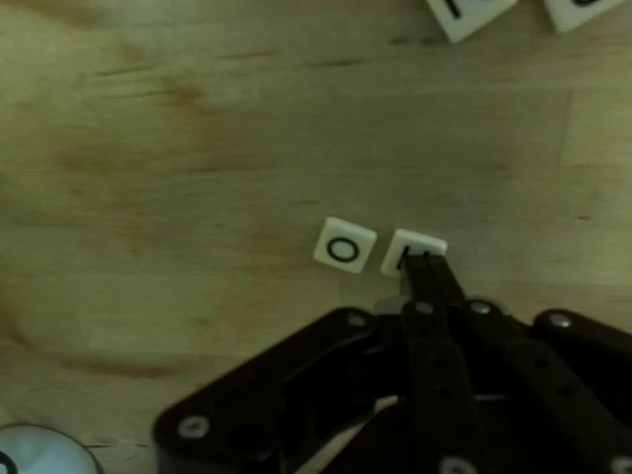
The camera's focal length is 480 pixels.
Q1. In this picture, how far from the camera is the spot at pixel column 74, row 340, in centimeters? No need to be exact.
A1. Around 23 cm.

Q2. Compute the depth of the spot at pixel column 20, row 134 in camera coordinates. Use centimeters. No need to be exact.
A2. It's about 17 cm away.

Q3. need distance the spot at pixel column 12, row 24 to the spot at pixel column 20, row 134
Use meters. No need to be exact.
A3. Around 0.04 m, point to point.

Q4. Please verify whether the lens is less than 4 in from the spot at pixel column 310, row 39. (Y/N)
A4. N

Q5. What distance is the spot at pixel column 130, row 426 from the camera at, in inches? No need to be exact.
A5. Its depth is about 11 in.

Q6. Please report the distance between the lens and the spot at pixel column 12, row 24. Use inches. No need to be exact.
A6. 6 in.

